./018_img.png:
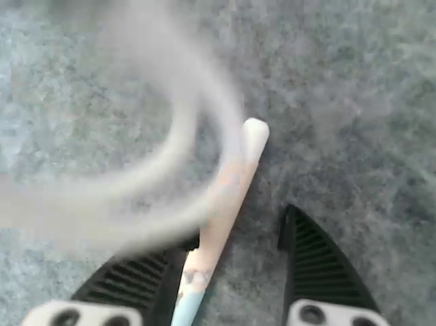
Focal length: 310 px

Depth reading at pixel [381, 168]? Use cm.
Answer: Approximately 11.4 centimeters.
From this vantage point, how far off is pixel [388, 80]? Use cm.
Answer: 11.2 centimeters, roughly.
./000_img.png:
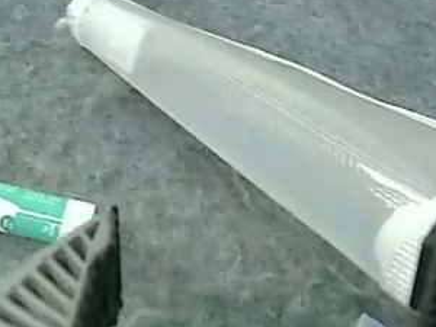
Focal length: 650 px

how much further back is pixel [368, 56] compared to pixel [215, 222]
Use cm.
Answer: About 8.7 centimeters.
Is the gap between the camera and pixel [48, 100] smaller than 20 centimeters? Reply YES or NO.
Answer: NO
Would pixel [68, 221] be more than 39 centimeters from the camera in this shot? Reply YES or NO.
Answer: NO
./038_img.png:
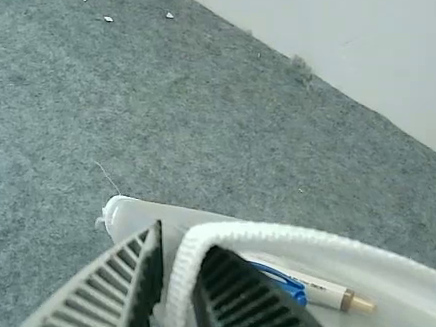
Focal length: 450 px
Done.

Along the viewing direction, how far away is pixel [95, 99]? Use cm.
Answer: That's 36.5 centimeters.
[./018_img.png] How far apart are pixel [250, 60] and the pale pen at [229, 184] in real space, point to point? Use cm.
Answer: Around 5.2 centimeters.
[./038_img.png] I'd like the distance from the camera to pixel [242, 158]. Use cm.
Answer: The depth is 36.0 centimeters.
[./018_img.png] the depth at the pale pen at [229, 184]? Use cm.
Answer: Roughly 12.9 centimeters from the viewpoint.
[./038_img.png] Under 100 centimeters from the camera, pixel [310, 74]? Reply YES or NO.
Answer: YES
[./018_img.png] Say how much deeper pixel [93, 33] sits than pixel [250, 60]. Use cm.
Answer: Just about 2.0 centimeters.
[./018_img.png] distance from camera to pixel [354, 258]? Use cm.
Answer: 11.8 centimeters.
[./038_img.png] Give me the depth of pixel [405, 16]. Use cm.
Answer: Its depth is about 39.0 centimeters.
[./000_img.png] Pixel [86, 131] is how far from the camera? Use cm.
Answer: It's 32.3 centimeters away.
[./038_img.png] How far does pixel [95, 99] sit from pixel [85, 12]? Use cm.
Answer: Estimated: 11.0 centimeters.
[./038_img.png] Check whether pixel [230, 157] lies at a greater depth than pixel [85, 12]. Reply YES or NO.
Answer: NO
